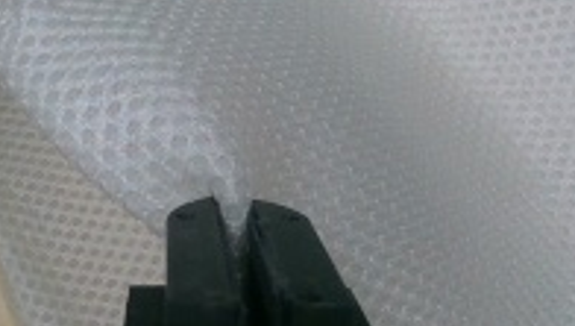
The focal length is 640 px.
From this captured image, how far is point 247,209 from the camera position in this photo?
0.329 feet

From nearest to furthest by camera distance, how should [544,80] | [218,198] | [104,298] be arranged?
1. [218,198]
2. [104,298]
3. [544,80]

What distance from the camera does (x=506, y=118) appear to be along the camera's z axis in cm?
19.4

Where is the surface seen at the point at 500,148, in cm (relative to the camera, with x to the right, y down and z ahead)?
(5.8, -0.4, 19.1)

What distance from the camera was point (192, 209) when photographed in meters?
0.096

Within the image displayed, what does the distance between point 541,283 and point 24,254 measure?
13.7cm

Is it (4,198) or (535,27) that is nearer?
(4,198)

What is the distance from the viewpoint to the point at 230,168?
102 millimetres

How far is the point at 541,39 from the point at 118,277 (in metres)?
0.138

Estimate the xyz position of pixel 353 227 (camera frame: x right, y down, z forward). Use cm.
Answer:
(1.5, 1.6, 15.9)

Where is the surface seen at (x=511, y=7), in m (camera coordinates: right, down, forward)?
(0.064, -0.045, 0.205)

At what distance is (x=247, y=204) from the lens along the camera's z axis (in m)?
0.101

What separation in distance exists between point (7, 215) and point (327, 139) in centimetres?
8.9

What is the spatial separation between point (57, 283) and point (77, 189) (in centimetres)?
2.6

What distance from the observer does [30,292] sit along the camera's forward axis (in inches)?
6.30

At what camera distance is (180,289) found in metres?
0.076

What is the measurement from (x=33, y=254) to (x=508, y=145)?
13.5cm

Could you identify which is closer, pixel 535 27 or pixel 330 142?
pixel 330 142

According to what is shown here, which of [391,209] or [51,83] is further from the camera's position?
[391,209]

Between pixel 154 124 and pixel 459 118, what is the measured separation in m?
0.113

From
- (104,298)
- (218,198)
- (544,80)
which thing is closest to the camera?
(218,198)

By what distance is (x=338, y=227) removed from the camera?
15.6 centimetres

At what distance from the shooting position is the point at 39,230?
164 mm
